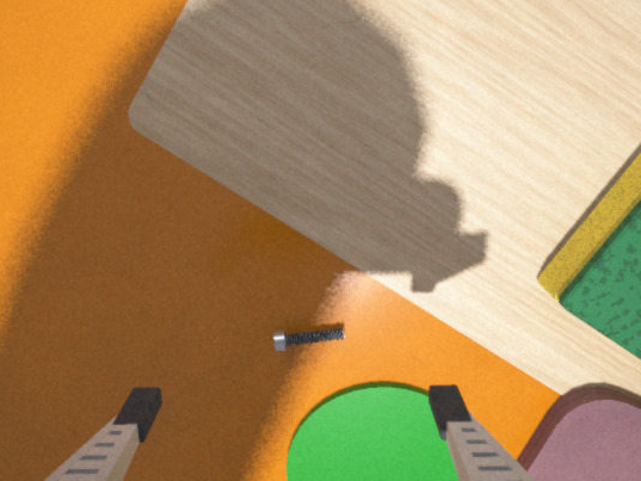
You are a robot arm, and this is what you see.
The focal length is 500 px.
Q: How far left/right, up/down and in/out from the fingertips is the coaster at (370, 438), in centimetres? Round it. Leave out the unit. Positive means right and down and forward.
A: 3, 6, 5
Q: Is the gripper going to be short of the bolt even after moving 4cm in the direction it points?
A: Yes.
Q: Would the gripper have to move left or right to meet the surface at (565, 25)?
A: right
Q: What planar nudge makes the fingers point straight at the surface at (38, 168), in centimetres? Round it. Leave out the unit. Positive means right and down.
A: -12, -7
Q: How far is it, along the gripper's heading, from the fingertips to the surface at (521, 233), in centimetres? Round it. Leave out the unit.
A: 6
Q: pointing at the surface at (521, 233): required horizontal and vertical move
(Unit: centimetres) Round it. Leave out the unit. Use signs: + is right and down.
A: 10, -4
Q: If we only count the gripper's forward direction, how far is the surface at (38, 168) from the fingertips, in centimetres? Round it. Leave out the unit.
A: 6
